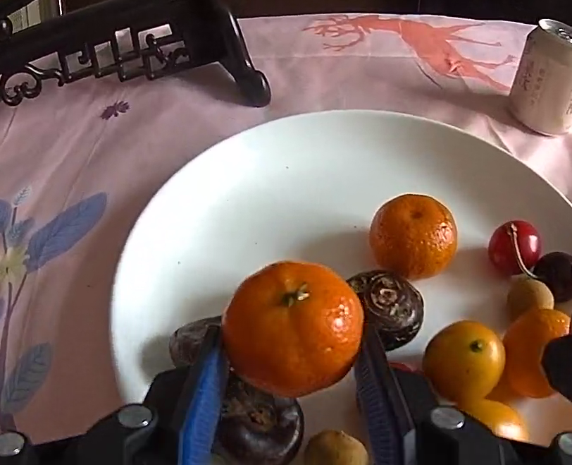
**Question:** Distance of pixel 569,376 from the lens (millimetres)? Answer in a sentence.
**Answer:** From the lens, pixel 569,376 is about 92 millimetres away.

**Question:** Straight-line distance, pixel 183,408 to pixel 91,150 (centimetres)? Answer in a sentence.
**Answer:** Measured in 3D, the distance from pixel 183,408 to pixel 91,150 is 27.5 centimetres.

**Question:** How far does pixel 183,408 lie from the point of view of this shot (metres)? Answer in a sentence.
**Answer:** The distance between the lens and pixel 183,408 is 0.083 metres.

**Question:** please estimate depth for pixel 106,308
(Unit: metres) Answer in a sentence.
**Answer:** From where the picture was taken, pixel 106,308 is about 0.209 metres away.

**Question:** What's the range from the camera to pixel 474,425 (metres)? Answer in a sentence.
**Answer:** The camera is separated from pixel 474,425 by 0.075 metres.

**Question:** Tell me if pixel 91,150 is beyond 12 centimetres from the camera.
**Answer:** Yes

